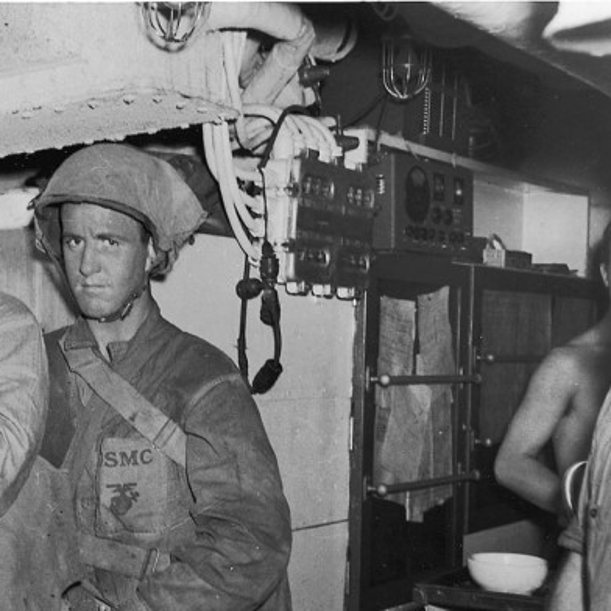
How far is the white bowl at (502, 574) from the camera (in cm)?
344.5
